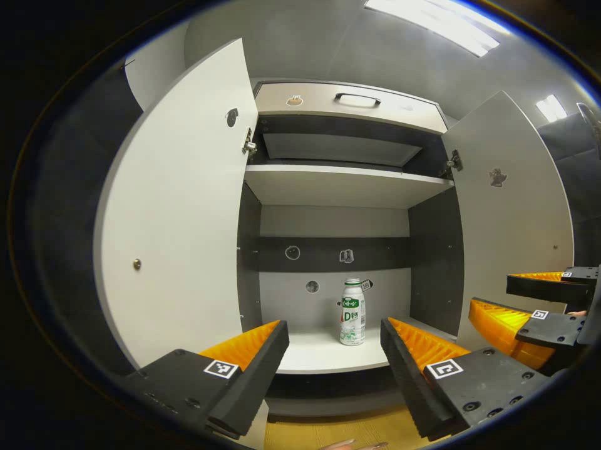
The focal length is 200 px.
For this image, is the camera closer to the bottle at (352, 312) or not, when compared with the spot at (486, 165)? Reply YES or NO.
NO
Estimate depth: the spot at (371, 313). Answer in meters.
Estimated at 0.566 m.
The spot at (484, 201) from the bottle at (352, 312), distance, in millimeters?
Looks like 406 mm.
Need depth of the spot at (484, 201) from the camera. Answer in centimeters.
Estimated at 27.0 cm.
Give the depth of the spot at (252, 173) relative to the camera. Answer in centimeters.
The depth is 40.6 cm.
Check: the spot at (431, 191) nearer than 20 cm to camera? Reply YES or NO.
NO
